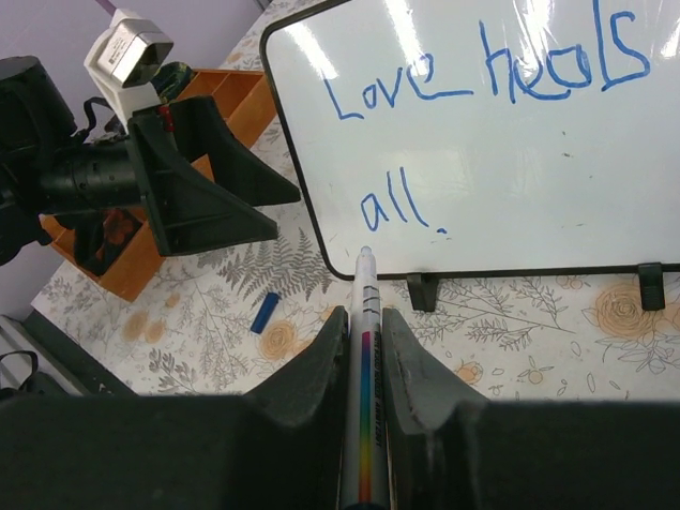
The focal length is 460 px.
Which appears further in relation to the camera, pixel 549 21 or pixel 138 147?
pixel 138 147

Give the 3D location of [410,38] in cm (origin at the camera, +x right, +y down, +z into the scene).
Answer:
(4.6, -13.9, 29.5)

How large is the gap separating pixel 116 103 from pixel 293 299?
0.222 metres

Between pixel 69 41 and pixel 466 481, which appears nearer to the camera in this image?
pixel 466 481

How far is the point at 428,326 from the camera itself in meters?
0.367

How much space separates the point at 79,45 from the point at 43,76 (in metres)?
0.452

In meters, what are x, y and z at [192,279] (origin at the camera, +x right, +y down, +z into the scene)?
(-0.170, 0.028, 0.547)

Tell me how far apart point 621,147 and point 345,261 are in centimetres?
22.5

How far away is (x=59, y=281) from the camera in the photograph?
69.7 cm

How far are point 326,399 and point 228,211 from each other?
28.2 cm

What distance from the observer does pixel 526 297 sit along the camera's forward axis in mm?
339

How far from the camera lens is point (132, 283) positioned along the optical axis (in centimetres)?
57.0

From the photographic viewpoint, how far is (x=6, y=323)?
0.697 metres

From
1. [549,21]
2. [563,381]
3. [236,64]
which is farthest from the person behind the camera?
[236,64]

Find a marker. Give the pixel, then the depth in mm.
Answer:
(364, 320), 140 mm

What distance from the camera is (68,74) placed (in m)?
0.710

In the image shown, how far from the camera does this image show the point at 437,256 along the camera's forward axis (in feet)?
1.155

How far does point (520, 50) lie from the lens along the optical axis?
26.6 cm
